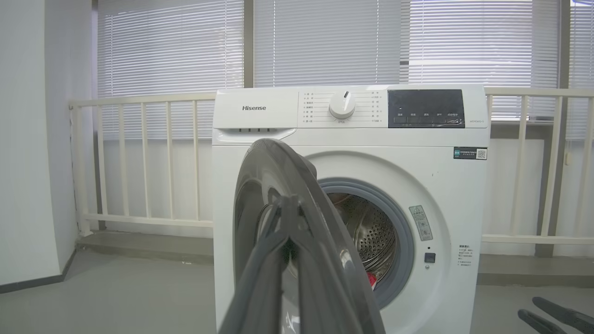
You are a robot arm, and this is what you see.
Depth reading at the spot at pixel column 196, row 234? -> 1.57 m
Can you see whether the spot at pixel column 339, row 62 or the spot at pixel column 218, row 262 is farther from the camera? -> the spot at pixel column 339, row 62
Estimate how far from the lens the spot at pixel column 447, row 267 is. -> 0.48 m
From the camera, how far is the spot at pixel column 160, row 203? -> 1.52 m
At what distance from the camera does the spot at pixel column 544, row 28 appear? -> 1.13 m
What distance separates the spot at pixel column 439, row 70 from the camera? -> 1.24 m
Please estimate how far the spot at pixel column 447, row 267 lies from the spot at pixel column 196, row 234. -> 1.51 m
